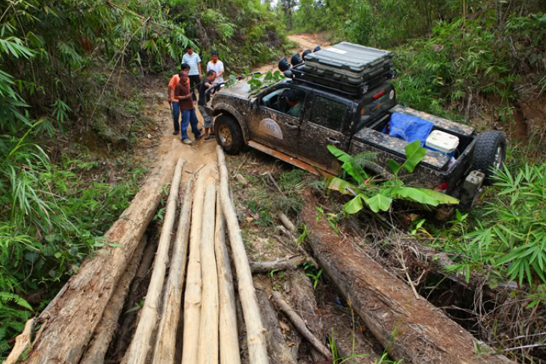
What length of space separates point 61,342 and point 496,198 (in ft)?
16.4

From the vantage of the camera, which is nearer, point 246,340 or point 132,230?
point 246,340

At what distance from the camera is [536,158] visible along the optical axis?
6.34m

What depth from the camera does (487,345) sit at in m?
3.15

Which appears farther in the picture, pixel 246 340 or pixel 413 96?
pixel 413 96

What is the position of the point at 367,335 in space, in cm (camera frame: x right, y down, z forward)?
(105, 171, 375)

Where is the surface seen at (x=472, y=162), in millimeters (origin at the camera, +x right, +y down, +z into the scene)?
(2989, -297, 5029)

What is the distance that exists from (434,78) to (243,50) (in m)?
7.39

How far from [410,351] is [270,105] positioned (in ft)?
15.0

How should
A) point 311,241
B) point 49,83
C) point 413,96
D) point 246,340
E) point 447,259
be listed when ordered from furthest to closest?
point 413,96 → point 49,83 → point 311,241 → point 447,259 → point 246,340

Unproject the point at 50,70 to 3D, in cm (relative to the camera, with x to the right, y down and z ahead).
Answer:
(-357, -178, 536)

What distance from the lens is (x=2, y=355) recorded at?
2.90 meters

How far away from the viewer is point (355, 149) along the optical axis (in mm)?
5203

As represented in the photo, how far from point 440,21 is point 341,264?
8.40 metres

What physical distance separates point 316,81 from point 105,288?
4222 mm

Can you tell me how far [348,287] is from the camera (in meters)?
3.87

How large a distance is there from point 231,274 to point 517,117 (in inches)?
267

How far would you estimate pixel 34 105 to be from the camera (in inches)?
217

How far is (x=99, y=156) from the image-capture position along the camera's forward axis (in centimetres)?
650

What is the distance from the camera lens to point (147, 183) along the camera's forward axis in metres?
5.58

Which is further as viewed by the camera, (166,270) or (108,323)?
(166,270)

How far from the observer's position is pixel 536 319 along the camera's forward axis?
3004 mm

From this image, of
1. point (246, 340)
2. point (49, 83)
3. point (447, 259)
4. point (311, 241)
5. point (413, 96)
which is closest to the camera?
point (246, 340)
